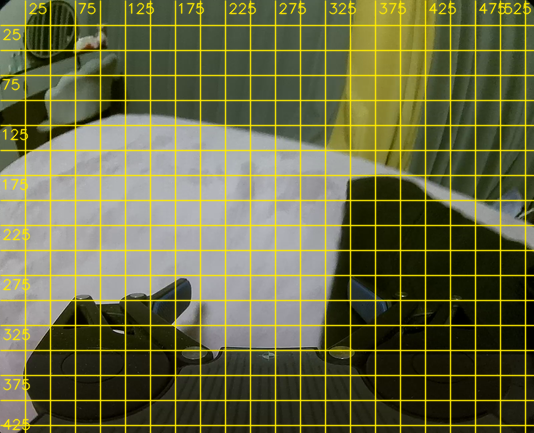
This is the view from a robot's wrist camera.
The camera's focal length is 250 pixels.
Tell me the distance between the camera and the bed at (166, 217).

259 mm

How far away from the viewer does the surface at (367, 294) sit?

116 mm

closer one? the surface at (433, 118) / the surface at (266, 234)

the surface at (266, 234)

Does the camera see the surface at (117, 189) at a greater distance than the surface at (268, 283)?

yes

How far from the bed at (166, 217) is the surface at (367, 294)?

220 mm

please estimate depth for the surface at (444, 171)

928 mm

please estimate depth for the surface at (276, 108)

1025 mm

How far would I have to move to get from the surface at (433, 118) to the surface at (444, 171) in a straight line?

266 mm

